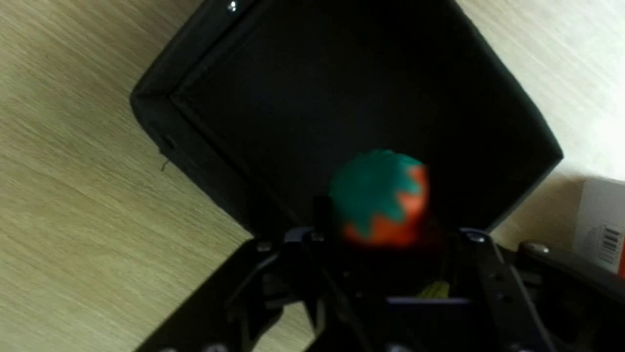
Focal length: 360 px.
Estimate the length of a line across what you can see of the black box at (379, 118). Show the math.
True size ≈ 17.8 cm
Endpoints: (137, 118), (542, 118)
Apparent size = 542 - 137 = 405 px
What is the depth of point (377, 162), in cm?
15.4
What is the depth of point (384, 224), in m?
0.14
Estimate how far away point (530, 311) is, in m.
0.08
